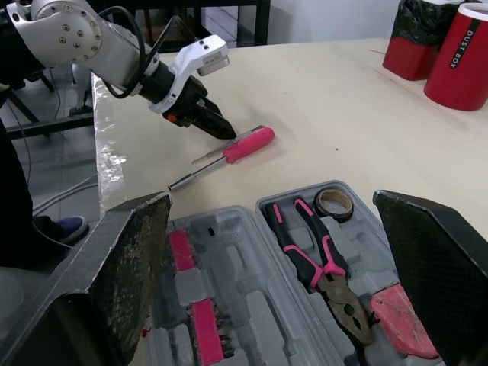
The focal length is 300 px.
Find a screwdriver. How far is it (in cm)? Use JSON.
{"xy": [261, 137], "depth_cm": 40.1}
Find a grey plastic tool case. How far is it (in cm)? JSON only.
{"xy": [282, 324], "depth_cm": 23.5}
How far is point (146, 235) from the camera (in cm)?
7.7
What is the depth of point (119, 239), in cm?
6.3
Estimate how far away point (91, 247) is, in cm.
6.2
